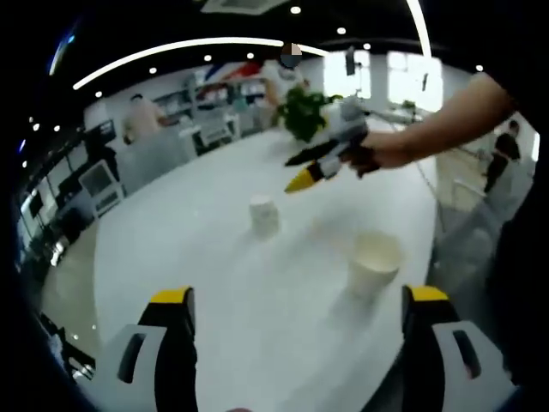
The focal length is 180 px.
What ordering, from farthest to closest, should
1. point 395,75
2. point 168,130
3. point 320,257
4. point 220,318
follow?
point 395,75 > point 168,130 > point 320,257 > point 220,318

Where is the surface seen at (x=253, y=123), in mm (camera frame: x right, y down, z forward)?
(-665, -1491, 2810)

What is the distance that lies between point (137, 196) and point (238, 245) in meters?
0.756

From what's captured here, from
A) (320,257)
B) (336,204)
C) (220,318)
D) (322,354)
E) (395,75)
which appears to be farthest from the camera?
(395,75)

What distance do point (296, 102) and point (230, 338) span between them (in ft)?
2.610

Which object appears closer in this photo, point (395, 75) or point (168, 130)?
point (168, 130)

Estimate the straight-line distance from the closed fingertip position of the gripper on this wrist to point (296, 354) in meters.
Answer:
0.173

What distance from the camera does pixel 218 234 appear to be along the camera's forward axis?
1.388ft

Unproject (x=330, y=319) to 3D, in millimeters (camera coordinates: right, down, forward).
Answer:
(59, 169, 243)

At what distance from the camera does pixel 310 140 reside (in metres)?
0.787

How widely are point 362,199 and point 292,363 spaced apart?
43.6 centimetres

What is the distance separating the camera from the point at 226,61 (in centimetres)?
373.1

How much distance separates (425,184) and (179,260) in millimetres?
804

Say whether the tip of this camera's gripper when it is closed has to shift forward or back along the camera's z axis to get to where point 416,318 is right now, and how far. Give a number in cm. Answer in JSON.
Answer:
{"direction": "back", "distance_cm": 6.3}

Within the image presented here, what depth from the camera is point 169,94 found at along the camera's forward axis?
3121 mm

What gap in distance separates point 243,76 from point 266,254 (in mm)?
5867

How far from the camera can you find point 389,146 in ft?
0.863

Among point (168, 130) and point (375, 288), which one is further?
point (168, 130)

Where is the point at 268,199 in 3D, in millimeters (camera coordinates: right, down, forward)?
(-49, -23, 376)

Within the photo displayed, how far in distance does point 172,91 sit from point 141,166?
428.3 cm

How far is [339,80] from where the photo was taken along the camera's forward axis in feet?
13.819

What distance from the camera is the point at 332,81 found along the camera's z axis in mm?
4347

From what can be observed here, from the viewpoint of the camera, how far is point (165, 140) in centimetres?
81.8

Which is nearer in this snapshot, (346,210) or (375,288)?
(375,288)

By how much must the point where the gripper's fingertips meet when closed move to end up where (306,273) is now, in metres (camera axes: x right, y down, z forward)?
(0.028, 0.064, 0.196)

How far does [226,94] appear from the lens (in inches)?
162.85

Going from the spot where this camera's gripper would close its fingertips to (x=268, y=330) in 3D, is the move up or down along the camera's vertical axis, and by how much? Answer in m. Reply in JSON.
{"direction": "down", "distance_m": 0.133}
